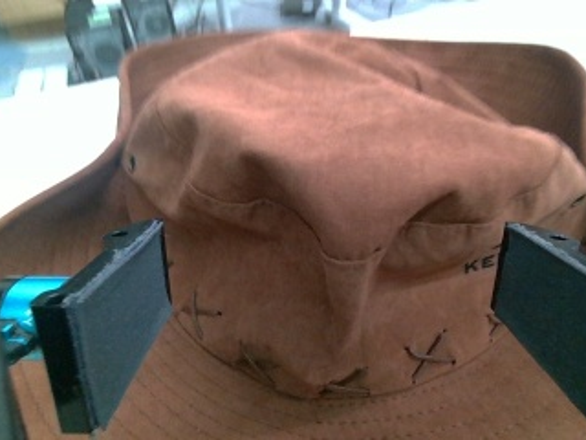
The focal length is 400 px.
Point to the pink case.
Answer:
This photo doesn't show any pink case.
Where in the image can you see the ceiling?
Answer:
No ceiling in view, so I can't say.
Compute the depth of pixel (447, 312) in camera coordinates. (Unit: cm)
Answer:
17cm
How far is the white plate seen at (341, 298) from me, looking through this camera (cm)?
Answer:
I can't find the white plate in this picture.
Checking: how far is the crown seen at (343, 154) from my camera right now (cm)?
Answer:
12cm
